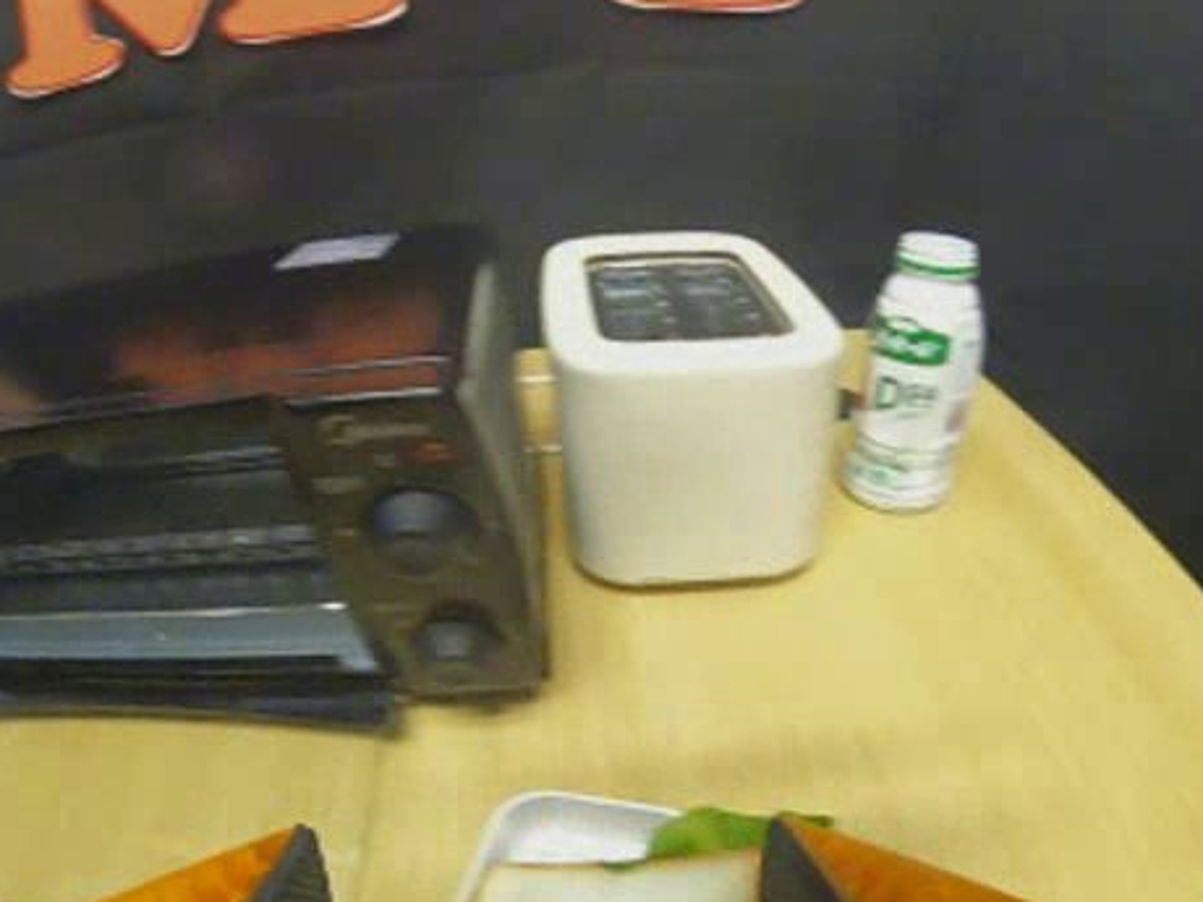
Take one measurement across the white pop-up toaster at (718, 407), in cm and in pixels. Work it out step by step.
True size ≈ 11.9 cm
Opposite edges: (557, 415), (839, 402)
Size in the image = √((839 − 557)² + (415 − 402)²) = 282 px
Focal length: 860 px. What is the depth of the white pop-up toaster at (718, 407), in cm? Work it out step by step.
Depth = focal length × true size / size in the image = 860 × 11.9 / 282 = 36.3 cm
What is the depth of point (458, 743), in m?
0.358
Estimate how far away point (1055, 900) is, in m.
0.263
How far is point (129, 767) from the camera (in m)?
0.366
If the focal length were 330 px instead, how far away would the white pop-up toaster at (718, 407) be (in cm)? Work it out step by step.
Depth = focal length × true size / size in the image = 330 × 11.9 / 282 = 13.9 cm
